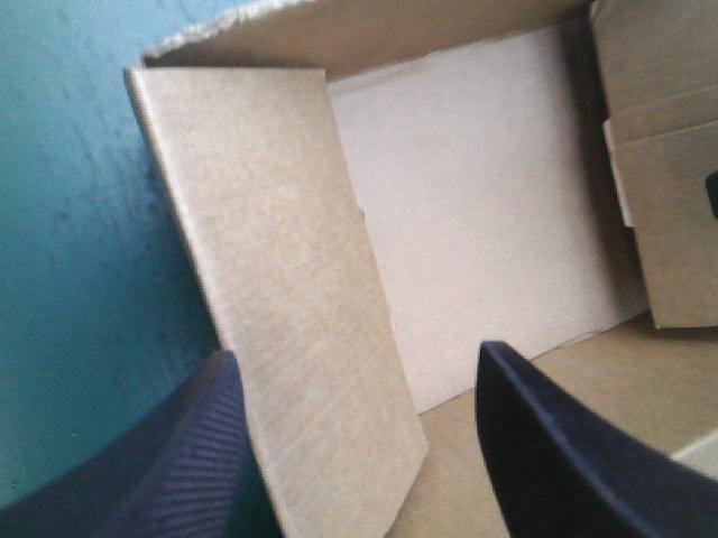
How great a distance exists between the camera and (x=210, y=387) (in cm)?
9.8

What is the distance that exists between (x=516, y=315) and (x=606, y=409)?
7.4 centimetres

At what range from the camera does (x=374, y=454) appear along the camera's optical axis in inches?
8.68

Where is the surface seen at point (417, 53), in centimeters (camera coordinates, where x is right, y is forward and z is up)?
(3.3, 28.8, 9.8)

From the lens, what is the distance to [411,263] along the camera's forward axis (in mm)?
299

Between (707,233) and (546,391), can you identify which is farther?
(707,233)

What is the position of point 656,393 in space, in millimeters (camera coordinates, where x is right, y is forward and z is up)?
(140, 260, -71)

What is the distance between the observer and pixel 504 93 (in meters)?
0.313

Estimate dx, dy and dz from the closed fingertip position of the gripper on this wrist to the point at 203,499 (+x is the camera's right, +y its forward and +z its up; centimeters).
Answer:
(-2.6, -2.9, -1.0)

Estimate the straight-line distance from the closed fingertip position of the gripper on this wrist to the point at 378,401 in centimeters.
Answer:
11.7

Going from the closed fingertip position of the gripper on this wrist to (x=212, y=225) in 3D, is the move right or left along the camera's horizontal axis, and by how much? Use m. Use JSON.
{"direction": "left", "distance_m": 0.044}

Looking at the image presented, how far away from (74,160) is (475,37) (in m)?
0.208

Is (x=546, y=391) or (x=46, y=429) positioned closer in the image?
(x=546, y=391)

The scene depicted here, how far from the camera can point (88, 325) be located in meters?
0.254

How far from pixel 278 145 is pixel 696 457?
204 mm

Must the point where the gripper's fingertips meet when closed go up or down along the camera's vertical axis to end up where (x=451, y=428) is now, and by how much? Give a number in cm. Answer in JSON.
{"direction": "down", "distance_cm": 6.2}

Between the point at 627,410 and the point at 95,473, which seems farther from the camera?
the point at 627,410

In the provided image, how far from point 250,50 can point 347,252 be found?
0.289 ft

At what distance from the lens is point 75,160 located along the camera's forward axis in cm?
25.1

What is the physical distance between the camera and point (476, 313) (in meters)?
0.313

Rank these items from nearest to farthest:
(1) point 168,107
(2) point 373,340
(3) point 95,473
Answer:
(3) point 95,473 → (1) point 168,107 → (2) point 373,340

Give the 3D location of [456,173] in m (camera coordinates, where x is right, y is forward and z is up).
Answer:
(0.056, 0.306, 0.038)

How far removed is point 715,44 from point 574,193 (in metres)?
0.106

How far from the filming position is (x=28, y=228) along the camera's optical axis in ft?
0.804

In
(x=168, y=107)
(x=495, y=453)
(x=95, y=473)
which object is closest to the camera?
(x=95, y=473)

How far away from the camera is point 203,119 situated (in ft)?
0.566

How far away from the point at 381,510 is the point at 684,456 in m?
0.121
